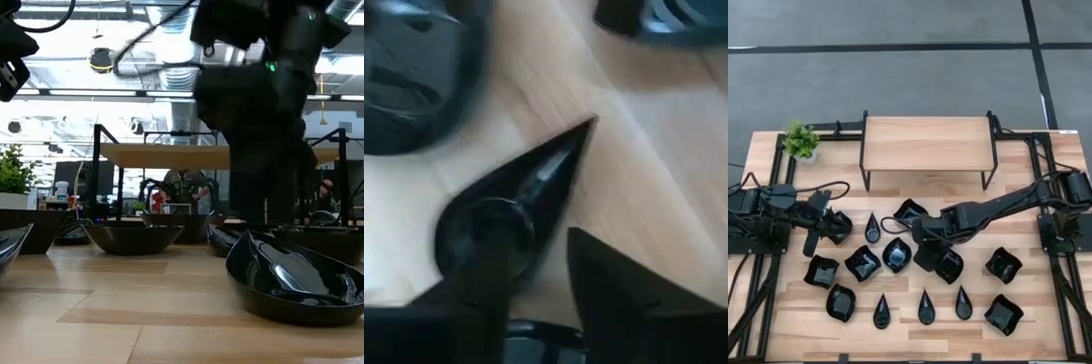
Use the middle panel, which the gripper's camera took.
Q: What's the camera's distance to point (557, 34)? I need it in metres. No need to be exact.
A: 0.14 m
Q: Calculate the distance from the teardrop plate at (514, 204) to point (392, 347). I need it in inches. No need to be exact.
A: 4 in
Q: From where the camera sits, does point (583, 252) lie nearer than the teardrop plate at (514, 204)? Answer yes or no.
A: yes
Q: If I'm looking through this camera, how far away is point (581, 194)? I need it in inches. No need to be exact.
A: 6 in
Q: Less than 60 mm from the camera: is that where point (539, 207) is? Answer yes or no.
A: no
